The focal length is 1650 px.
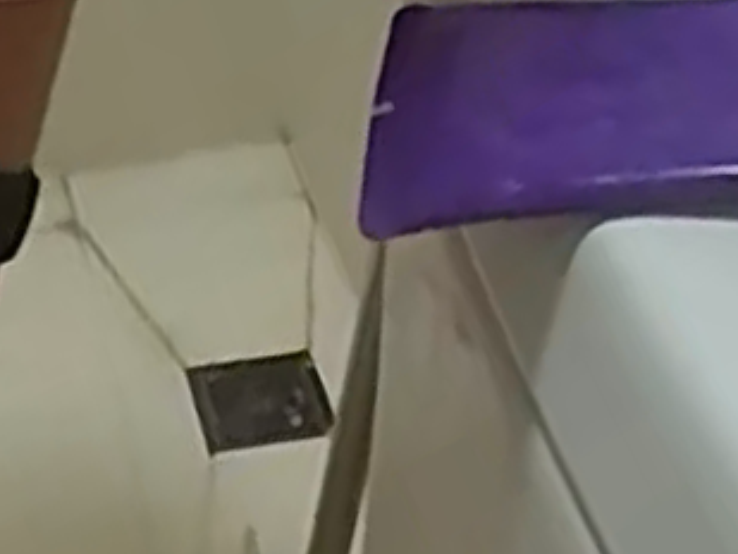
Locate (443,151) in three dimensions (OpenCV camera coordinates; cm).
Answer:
(1.3, -2.1, 27.8)

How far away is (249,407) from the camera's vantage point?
134.1cm

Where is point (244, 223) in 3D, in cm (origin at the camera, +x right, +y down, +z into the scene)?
(-11.2, -4.9, 151.9)

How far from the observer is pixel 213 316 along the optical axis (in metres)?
1.464

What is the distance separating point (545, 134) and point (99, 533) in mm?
973

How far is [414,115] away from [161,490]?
0.997 m

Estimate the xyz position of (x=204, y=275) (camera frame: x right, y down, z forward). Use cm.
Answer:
(-14.6, -0.1, 148.7)

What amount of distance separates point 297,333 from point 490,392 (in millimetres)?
933

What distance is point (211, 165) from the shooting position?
1.541 m

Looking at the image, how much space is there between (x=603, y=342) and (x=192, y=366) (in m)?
1.139

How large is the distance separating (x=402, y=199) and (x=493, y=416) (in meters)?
0.263

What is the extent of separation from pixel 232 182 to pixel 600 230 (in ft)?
4.231

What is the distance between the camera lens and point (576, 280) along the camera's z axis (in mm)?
261

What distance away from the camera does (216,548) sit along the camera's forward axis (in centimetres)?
119.8

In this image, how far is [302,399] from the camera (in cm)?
136.3

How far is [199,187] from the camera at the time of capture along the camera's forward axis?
1.535m

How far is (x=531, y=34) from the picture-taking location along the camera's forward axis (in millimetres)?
294

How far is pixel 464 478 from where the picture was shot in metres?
0.531
